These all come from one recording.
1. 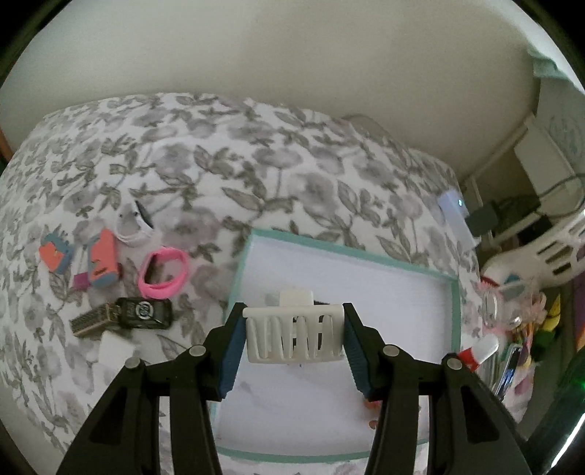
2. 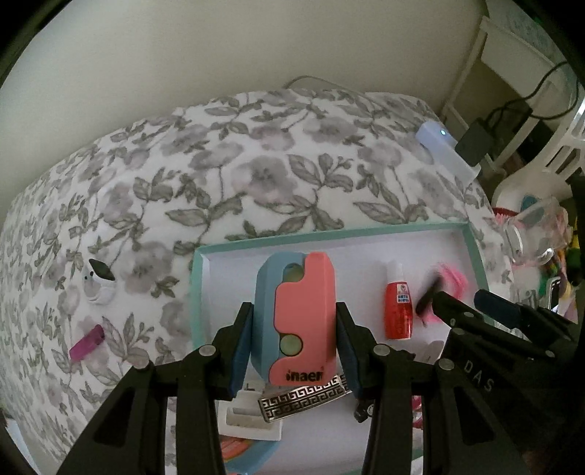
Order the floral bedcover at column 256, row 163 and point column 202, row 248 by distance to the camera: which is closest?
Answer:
point column 202, row 248
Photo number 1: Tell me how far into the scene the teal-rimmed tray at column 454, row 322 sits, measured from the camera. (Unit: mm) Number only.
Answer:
239
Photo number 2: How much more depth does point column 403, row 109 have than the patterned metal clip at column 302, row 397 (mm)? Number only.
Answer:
171
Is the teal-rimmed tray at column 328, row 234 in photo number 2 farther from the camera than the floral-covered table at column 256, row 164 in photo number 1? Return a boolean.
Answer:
false
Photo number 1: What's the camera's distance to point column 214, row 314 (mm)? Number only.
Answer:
213
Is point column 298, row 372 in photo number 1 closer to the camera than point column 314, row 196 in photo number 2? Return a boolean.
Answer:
true
